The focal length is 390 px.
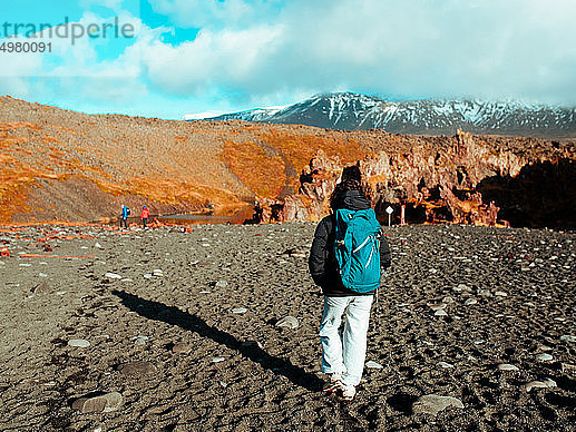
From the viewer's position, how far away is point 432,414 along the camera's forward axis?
4353 millimetres

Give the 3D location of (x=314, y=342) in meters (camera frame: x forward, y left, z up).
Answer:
(6.87, -0.48, -2.24)

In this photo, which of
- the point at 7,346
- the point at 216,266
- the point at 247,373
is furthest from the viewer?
the point at 216,266

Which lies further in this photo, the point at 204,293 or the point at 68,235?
the point at 68,235

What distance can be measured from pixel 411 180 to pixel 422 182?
3.60ft

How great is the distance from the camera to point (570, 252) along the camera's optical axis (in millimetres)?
15893

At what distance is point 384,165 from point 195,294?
3563cm

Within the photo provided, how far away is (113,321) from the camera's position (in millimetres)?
8219

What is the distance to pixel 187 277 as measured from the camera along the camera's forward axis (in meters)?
12.5

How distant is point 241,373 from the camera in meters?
5.73

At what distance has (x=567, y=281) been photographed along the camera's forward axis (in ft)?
35.5

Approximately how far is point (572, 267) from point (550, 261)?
1360mm

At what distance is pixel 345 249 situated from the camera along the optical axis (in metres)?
4.56

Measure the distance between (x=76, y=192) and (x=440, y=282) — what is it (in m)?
59.6

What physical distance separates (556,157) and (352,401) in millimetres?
53530

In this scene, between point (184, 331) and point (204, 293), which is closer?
point (184, 331)

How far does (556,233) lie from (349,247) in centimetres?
2621

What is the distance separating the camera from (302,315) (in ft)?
27.6

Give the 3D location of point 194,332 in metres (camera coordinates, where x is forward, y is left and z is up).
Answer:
(7.57, 1.79, -2.24)

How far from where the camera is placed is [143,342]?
7027 mm

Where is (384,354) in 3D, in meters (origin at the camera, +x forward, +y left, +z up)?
(6.22, -1.57, -2.24)

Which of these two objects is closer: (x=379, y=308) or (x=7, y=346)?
(x=7, y=346)

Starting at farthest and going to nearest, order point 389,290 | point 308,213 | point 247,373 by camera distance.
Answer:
point 308,213 → point 389,290 → point 247,373
